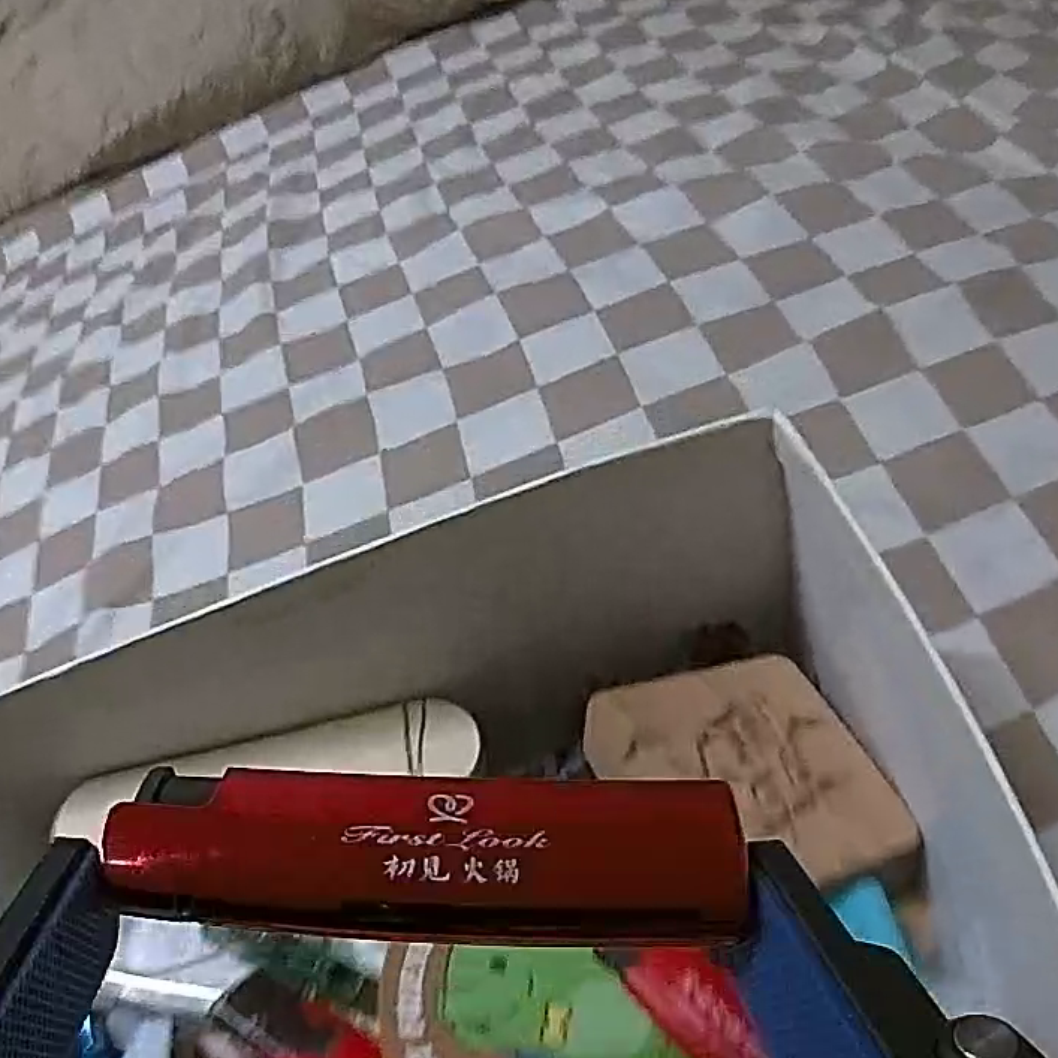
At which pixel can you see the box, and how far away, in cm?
340,597, 24 cm

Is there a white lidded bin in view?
No

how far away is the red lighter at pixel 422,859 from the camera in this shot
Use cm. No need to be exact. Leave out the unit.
11

